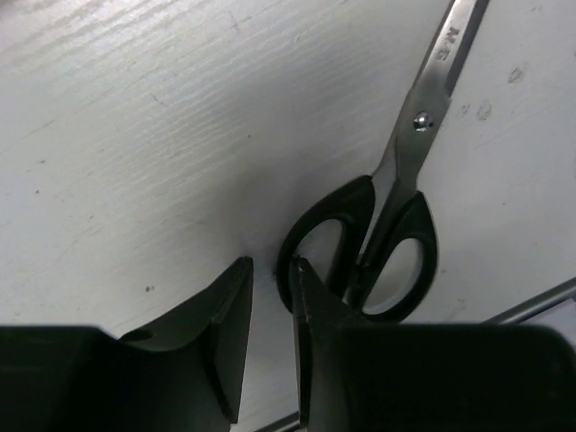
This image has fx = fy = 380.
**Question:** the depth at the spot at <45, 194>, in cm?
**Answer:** 12.7 centimeters or so.

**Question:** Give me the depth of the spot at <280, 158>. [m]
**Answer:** It's 0.133 meters away.

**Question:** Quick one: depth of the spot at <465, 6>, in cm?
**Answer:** I'd estimate 12.0 centimeters.

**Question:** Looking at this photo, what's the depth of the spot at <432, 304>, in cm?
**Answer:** Roughly 17.1 centimeters.

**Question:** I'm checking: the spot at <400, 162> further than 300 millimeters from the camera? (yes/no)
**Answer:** no

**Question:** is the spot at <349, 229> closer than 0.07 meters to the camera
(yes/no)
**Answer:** no

